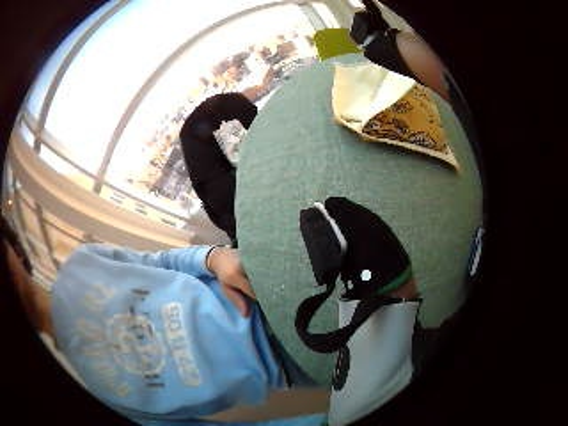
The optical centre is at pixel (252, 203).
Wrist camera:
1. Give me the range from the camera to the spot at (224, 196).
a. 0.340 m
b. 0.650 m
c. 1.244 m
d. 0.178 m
b. 0.650 m
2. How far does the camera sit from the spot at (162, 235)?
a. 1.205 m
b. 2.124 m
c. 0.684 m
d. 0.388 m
a. 1.205 m
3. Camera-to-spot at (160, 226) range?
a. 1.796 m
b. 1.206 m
b. 1.206 m
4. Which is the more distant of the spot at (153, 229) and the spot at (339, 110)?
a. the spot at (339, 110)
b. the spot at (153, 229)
b. the spot at (153, 229)
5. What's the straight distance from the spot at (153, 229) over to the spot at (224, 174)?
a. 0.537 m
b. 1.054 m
b. 1.054 m
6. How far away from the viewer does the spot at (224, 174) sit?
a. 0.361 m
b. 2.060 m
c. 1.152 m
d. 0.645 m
d. 0.645 m
